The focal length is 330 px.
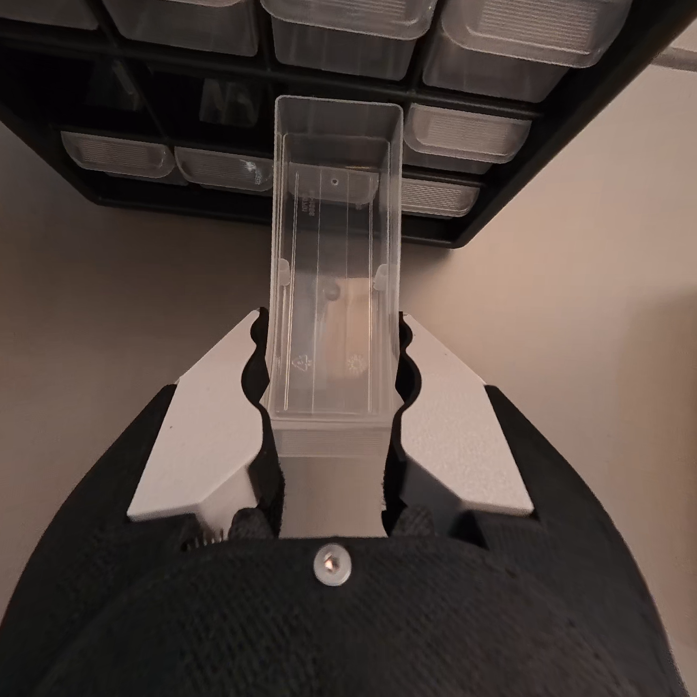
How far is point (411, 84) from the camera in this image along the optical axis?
0.128 metres

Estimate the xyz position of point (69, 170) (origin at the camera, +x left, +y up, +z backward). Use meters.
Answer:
(0.165, 0.105, -0.182)

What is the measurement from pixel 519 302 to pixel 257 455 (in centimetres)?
23.8

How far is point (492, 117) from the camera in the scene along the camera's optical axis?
13.9 centimetres

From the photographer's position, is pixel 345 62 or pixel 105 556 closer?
pixel 105 556

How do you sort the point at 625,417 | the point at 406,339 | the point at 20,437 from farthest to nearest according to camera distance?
the point at 625,417 → the point at 20,437 → the point at 406,339

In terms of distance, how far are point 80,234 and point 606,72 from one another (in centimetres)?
29.2

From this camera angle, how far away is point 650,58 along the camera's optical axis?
0.340 ft

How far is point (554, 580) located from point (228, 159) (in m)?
0.210

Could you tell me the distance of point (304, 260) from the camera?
17.0cm

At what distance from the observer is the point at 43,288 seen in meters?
0.208

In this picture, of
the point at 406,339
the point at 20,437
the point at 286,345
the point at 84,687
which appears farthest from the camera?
the point at 20,437

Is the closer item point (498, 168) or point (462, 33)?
point (462, 33)

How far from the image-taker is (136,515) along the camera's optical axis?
6.0 centimetres

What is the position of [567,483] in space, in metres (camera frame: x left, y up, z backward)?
(-0.044, -0.027, -0.068)

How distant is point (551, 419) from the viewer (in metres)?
0.237

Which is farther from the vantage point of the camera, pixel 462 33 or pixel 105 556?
pixel 462 33

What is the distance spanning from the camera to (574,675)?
1.67 inches

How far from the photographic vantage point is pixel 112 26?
0.115 metres

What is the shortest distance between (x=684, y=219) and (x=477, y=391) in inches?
12.99

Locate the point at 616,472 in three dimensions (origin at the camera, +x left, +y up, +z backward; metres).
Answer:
(-0.185, -0.085, -0.237)

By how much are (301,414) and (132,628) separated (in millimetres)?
112

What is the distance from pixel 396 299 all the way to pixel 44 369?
0.225 meters
